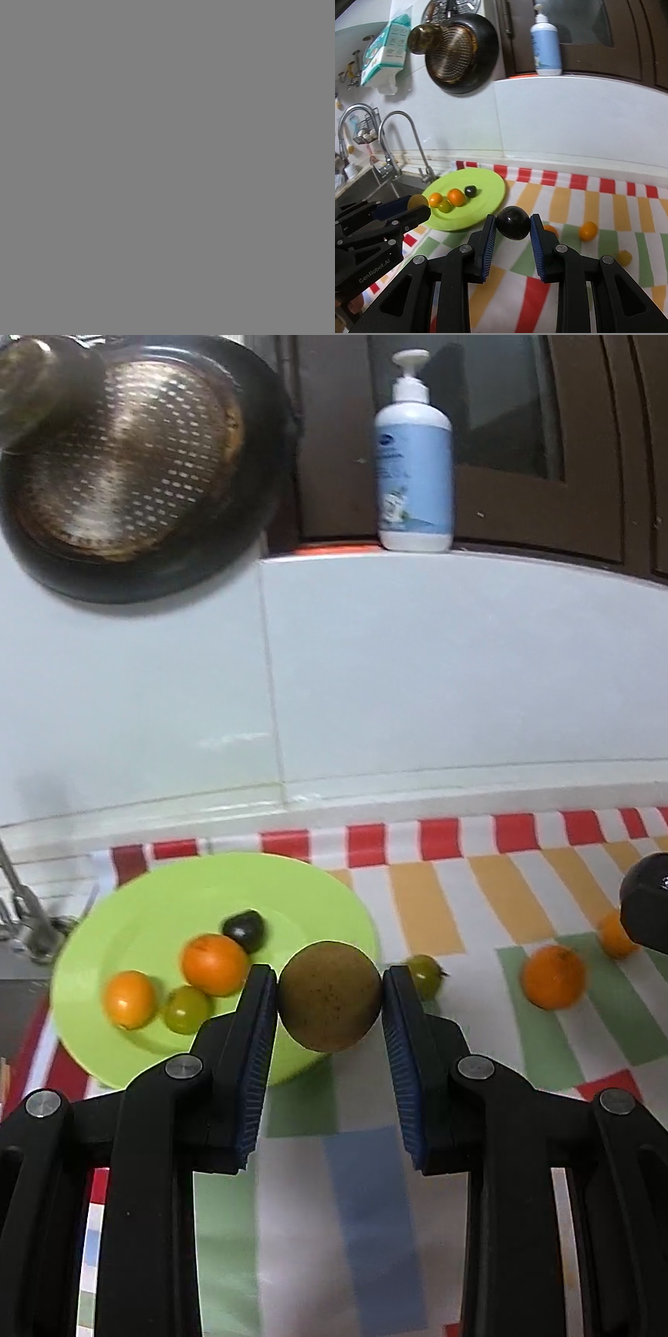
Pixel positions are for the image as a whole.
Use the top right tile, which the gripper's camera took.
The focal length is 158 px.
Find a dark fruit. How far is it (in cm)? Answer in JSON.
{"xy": [513, 222], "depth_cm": 11.0}
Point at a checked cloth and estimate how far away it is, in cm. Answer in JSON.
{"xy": [600, 217], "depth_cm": 26.9}
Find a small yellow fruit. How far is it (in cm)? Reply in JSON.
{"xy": [624, 256], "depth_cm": 17.2}
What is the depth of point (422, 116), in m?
0.449
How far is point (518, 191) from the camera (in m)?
0.369
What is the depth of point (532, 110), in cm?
33.4
